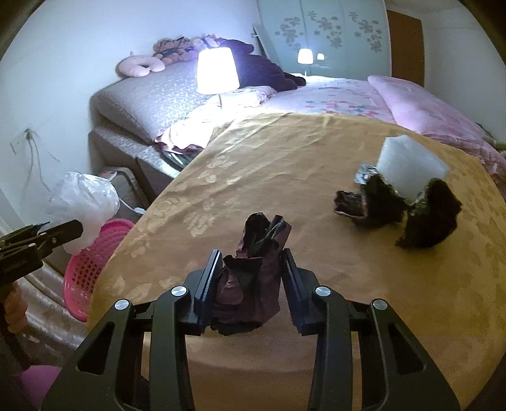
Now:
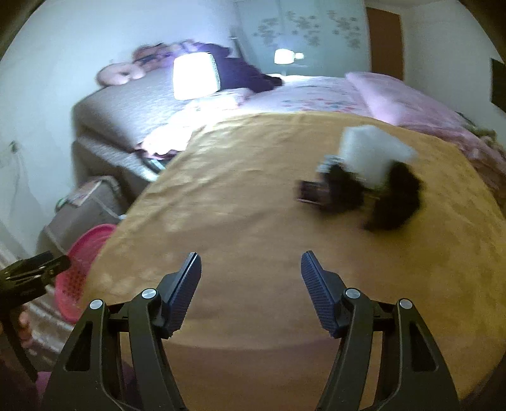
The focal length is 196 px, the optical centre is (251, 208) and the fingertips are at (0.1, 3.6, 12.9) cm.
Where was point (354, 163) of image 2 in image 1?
[389, 175]
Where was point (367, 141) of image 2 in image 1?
[403, 153]
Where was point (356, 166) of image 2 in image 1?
[390, 177]
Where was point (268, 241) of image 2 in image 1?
[301, 253]
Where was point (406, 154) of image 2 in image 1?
[439, 168]
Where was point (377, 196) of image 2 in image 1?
[409, 211]
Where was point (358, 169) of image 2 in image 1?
[392, 181]
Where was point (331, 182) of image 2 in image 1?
[367, 195]
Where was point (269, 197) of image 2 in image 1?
[301, 205]
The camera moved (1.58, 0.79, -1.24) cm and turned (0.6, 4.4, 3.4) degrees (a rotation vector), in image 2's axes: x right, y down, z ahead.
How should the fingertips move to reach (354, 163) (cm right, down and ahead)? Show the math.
Match in image 1: (389, 175)
Lens distortion: too large to triangulate
Depth by eye ~ 19.0 cm
Right of the camera ~ 11.4 cm
Down from the camera ~ -4.9 cm
From the fingertips = (right, down, depth) - fingertips = (11.4, -4.9, 19.0) - (0.1, 3.6, 12.9) = (11.3, -8.5, 6.1) cm
Between the fingers? no
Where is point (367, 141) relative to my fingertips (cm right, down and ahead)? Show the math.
Match in image 1: (403, 153)
Lens distortion: too large to triangulate
Depth by eye ~ 17.0 cm
Right of the camera ~ 12.2 cm
Down from the camera ~ -7.0 cm
From the fingertips = (right, down, depth) - fingertips = (12.2, -7.0, 17.0) - (0.1, 3.6, 12.9) = (12.1, -10.6, 4.1) cm
Between the fingers? no
